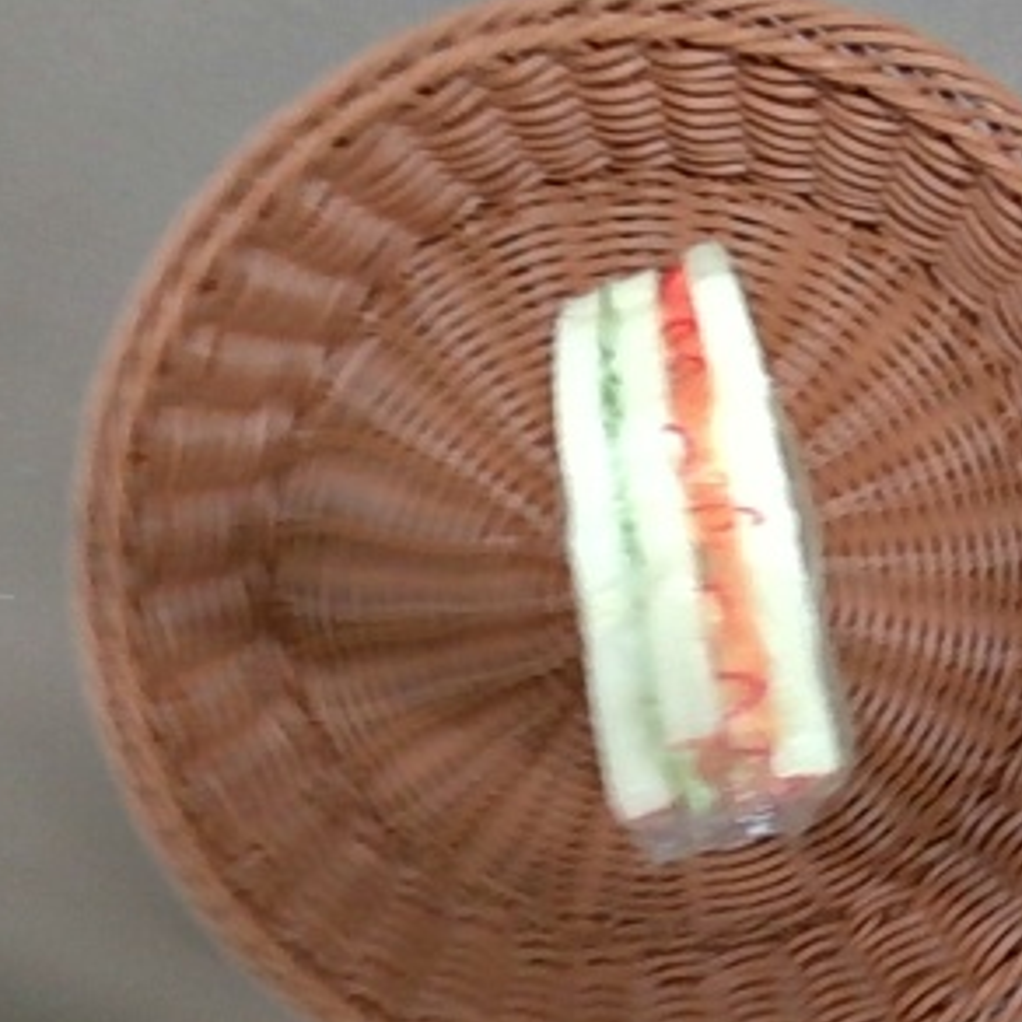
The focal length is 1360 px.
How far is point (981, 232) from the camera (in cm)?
33.3
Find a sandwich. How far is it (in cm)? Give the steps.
Pixel: (694, 551)
Edges: (572, 575), (805, 528)
Span in the image = √((805 − 572)² + (575 − 528)²) = 238 px
Actual span ≈ 5.1 cm
Distance from the camera = focal length × actual span / span in the image = 1360 × 5.1 / 238 = 29.1 cm
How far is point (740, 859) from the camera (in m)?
0.392
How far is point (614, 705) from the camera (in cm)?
27.4
